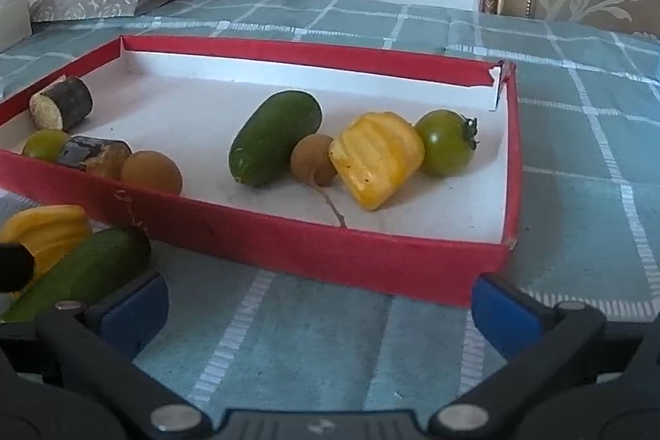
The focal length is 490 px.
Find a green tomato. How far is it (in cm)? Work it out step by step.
Location: (449, 134)
Opposite edges: (446, 110), (446, 176)
Size in the image = 176 − 110 = 66 px
Physical size ≈ 3.4 cm
Distance = focal length × physical size / size in the image = 490 × 3.4 / 66 = 25.2 cm
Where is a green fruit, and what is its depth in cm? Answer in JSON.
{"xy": [44, 143], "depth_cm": 23.9}
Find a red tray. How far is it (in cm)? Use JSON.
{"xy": [178, 96], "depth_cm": 35.7}
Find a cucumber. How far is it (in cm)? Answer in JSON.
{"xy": [259, 155], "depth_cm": 24.4}
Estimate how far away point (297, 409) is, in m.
0.147
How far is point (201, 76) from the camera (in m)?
0.382
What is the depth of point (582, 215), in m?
0.233
